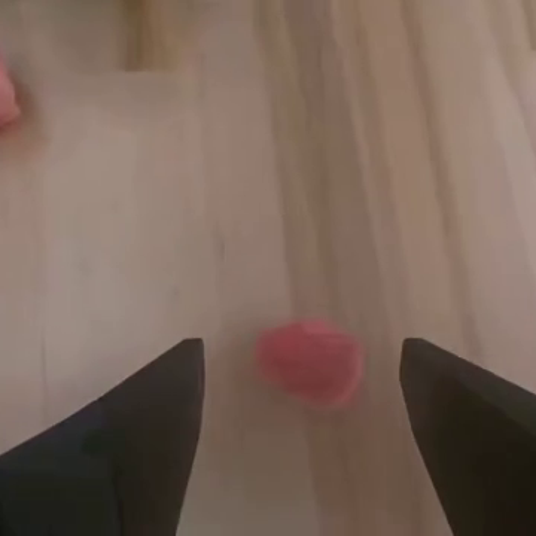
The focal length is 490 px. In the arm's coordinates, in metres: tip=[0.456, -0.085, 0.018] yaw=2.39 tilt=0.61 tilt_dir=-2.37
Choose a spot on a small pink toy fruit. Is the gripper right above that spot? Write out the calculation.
Small pink toy fruit: pixel (308, 362)
Where the gripper would land: (307, 356)
Offset right in the image ~ 0.000 m
Offset up in the image ~ -0.001 m
Image right, in the arm's axes = (cos(yaw), sin(yaw)) = (cos(2.39), sin(2.39)) = (-0.731, 0.683)
Image up, in the arm's axes = (-sin(yaw), cos(yaw)) = (-0.683, -0.731)
Move = offset right * image right + offset up * image up = 0.000 * (-0.731, 0.683) + (-0.001) * (-0.683, -0.731) = (0.001, 0.001) m
Target = tip + move = (0.456, -0.085) + (0.001, 0.001) = (0.457, -0.084) m
Length of the move = sqrt(0.001**2 + 0.001**2) = 0.001 m
Lined up (within 0.02 m)? 0.001 < 0.02, so yes
